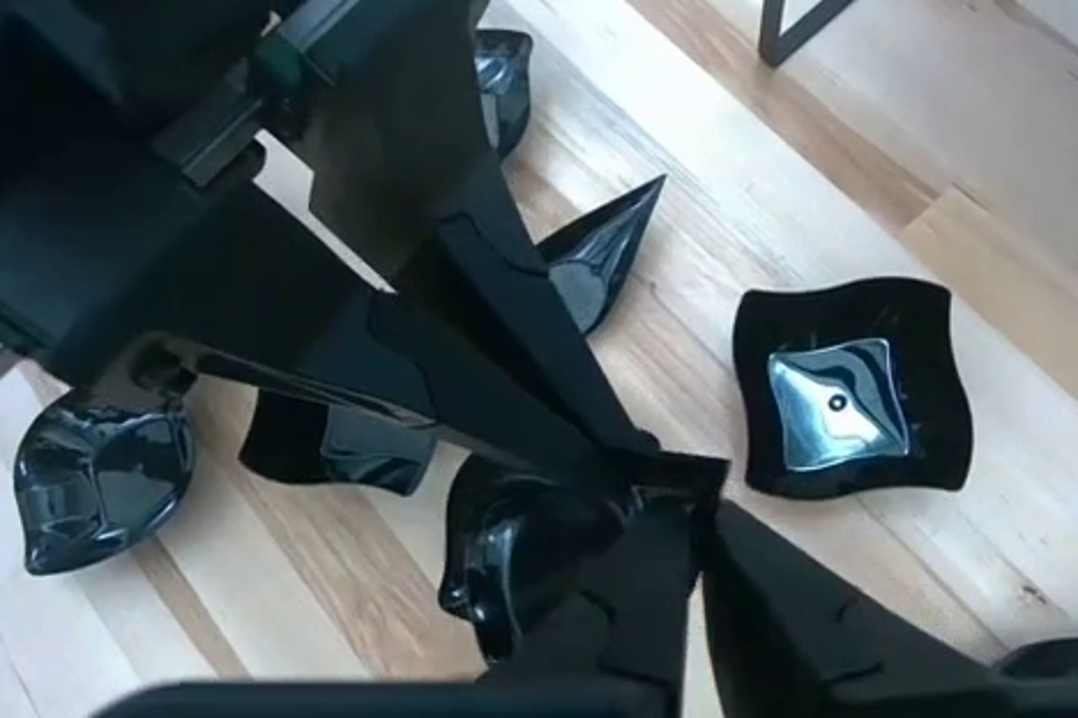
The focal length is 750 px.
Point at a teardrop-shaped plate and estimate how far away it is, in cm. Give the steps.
Position in the image: (102, 468)
Edges: (14, 482), (190, 482)
Apparent span = 190 - 14 = 176 px
Real span ≈ 8.0 cm
Distance from the camera = focal length × real span / apparent span = 750 × 8.0 / 176 = 34.1 cm
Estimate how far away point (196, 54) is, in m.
0.090
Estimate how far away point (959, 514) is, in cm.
31.4
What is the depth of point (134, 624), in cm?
34.8
